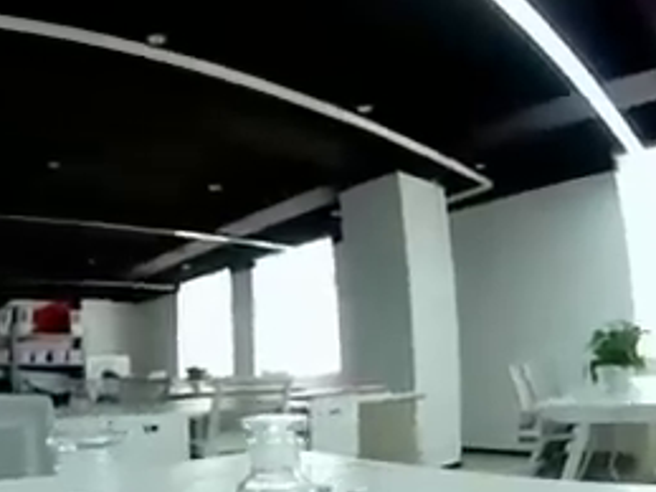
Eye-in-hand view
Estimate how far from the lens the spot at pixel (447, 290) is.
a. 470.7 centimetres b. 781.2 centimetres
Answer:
a
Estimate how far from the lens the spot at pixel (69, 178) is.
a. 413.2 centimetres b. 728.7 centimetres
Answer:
a
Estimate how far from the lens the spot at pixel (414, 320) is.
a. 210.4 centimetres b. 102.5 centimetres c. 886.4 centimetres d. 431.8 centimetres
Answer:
d
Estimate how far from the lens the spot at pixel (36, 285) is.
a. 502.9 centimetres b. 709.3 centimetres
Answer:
a
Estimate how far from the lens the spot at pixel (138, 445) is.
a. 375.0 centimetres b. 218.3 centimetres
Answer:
b
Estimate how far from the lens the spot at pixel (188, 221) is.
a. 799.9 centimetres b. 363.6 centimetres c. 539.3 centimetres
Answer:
c
